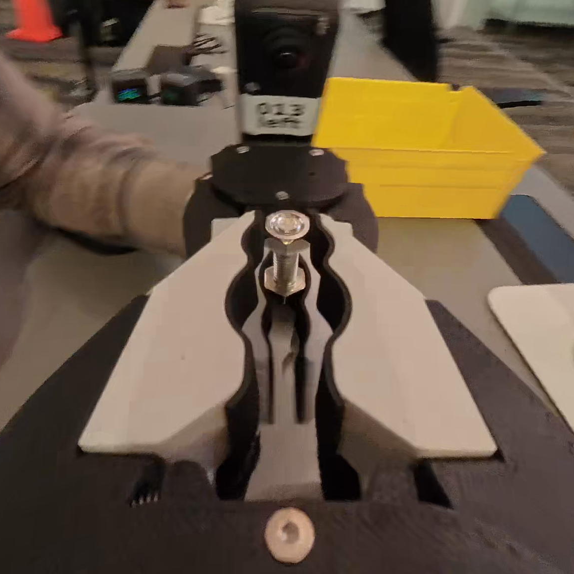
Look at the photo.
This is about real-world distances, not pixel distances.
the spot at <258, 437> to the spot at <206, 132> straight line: 50.0 cm
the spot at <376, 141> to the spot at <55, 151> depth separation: 25.9 cm
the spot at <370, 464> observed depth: 7.3 cm
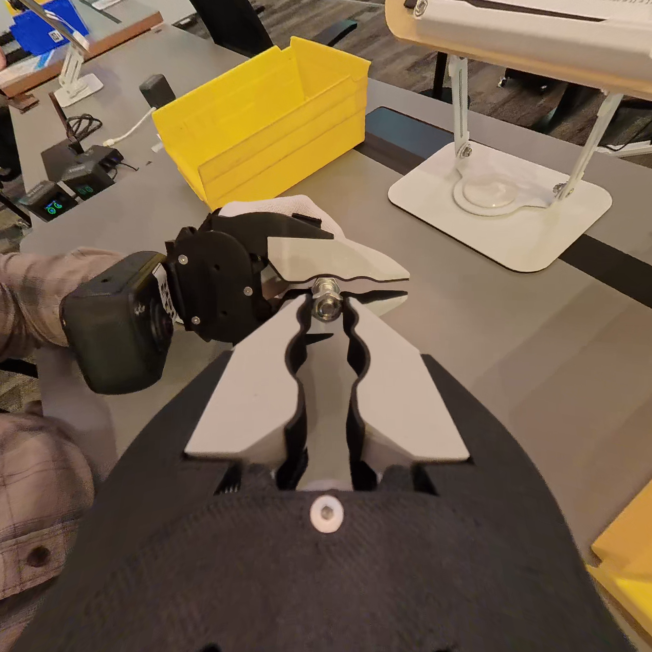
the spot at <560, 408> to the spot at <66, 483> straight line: 41.8 cm
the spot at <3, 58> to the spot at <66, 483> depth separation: 105.6 cm
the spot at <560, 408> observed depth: 23.5 cm
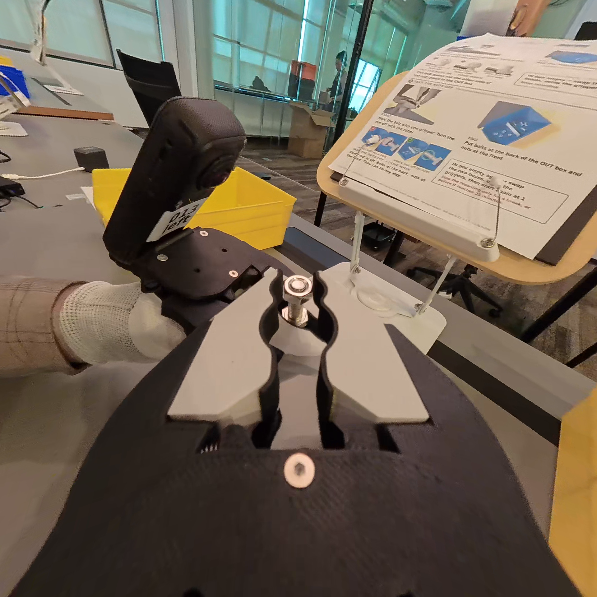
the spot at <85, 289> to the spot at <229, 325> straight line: 14.9 cm
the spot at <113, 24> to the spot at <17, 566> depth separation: 329.7 cm
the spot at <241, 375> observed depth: 7.4 cm
